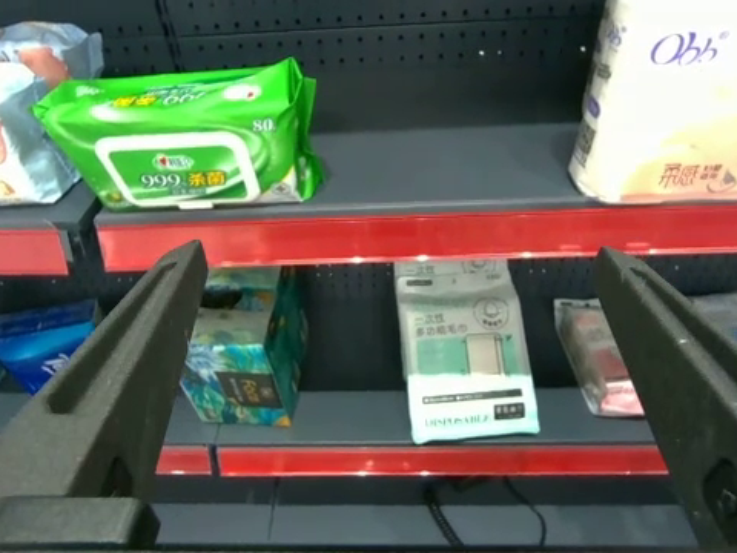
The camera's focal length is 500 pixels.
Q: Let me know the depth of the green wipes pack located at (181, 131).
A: approximately 0.368 metres
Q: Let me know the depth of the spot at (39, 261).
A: approximately 0.425 metres
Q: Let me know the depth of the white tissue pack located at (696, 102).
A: approximately 0.358 metres
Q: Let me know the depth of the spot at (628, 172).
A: approximately 0.397 metres
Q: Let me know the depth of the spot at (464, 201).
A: approximately 0.419 metres
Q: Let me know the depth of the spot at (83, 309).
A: approximately 0.687 metres
